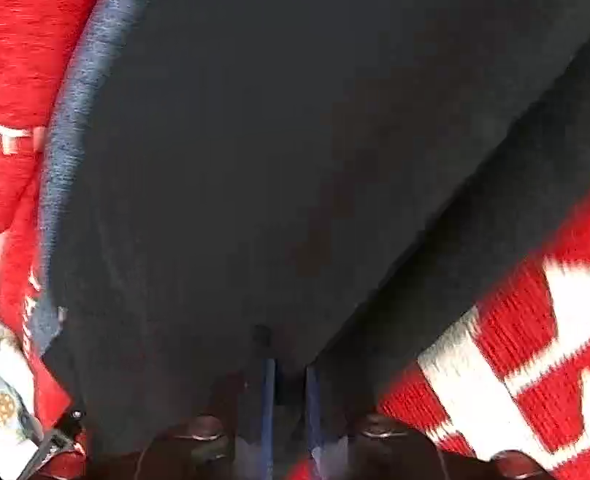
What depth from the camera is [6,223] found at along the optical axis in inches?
15.40

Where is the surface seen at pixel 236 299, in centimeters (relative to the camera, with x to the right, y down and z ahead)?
(-1.8, 1.8, 13.8)

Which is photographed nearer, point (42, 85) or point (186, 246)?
point (186, 246)

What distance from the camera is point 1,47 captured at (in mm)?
202

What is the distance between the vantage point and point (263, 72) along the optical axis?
11.8 centimetres

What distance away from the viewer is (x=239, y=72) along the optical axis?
4.81 inches

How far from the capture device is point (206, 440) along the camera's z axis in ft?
0.24

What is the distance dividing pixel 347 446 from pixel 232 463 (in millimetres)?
21

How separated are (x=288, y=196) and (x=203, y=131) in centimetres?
3.6

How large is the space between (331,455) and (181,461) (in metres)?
0.03

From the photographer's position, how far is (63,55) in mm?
243

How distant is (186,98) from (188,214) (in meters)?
0.04

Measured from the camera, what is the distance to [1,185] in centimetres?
32.2

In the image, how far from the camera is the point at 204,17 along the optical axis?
124 millimetres

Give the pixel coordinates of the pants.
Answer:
[369,33]

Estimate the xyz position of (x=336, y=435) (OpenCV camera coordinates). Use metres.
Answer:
(0.008, 0.035, 0.076)
